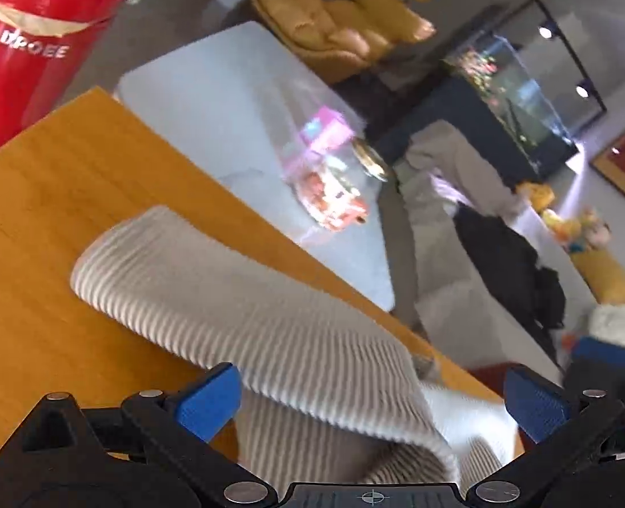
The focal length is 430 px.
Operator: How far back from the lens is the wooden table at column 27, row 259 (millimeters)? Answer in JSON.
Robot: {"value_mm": 173}
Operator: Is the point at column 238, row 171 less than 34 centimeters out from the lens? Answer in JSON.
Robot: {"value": false}
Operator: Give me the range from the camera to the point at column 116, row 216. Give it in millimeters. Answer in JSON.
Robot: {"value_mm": 236}
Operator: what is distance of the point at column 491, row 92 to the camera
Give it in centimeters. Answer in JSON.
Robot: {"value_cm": 230.1}
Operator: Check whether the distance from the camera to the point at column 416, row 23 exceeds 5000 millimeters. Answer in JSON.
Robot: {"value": false}
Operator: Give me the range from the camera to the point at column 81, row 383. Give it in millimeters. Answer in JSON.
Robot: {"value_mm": 160}
